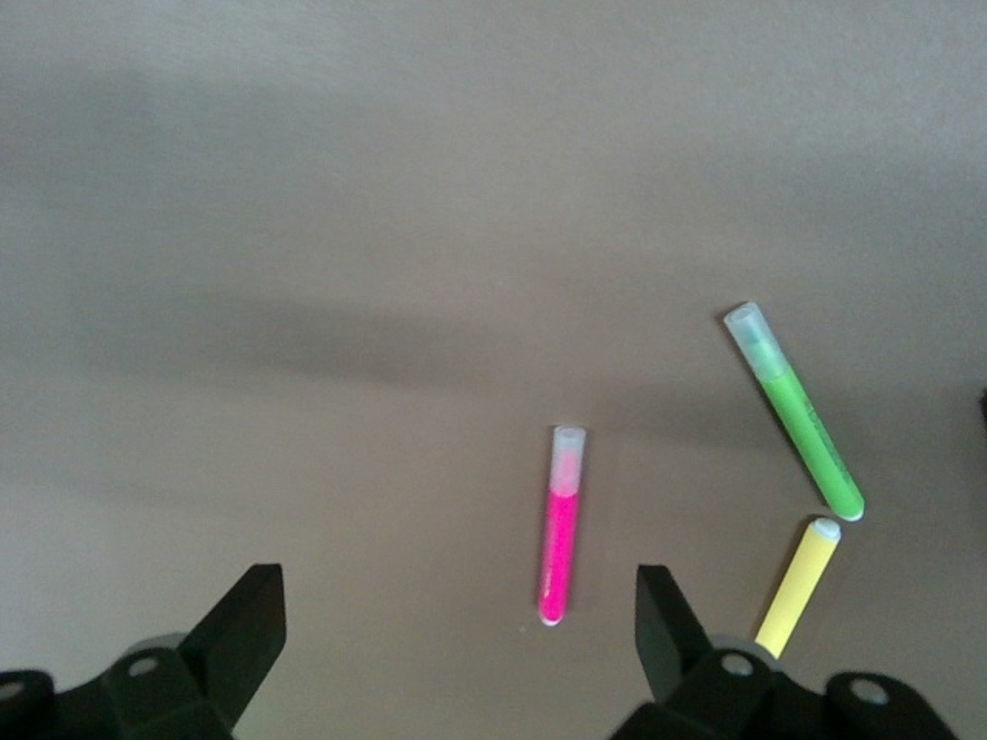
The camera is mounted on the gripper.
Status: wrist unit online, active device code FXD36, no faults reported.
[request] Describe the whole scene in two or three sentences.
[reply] Three brightly coloured markers, one pink, one green and one yellow, lie on a plain grey-brown surface. The two black jaws of a gripper reach in from the bottom edge, and the right jaw is close to the yellow marker. Soft shadows fall across the mostly empty surface.
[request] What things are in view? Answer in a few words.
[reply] Three markers and black gripper jaws.
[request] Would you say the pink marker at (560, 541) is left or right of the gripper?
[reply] right
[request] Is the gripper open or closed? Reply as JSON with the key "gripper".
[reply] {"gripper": "open"}
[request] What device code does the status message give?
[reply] The active device code is FXD36.
